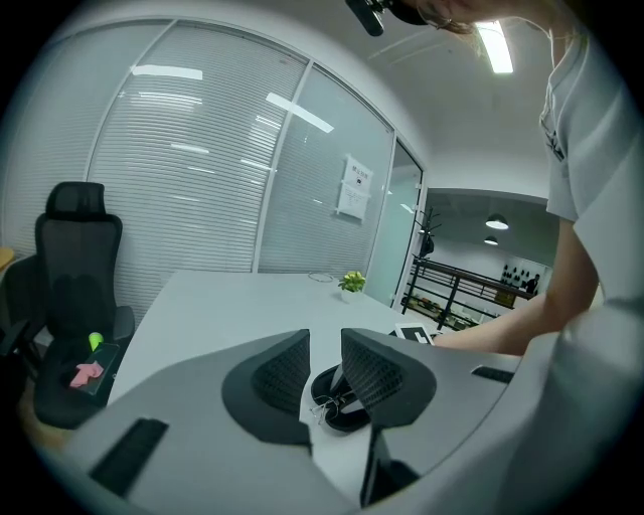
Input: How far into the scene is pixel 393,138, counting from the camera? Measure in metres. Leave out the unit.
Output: 1.246
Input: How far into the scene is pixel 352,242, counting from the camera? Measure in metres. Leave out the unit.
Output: 1.268
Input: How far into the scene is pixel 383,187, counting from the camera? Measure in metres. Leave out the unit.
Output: 1.328
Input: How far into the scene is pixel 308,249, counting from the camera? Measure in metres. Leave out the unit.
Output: 1.039
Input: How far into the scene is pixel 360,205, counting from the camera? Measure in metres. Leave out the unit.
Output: 1.206
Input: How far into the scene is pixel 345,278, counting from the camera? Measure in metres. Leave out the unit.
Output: 0.715
